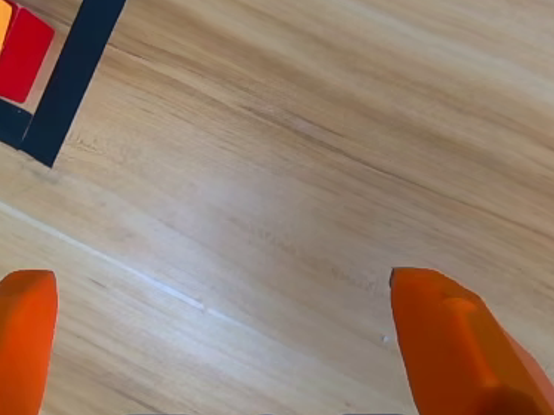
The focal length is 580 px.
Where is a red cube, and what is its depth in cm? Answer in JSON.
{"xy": [28, 37], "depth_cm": 26.7}
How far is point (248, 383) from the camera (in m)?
0.294
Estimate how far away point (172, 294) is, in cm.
29.4
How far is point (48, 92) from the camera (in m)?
0.292
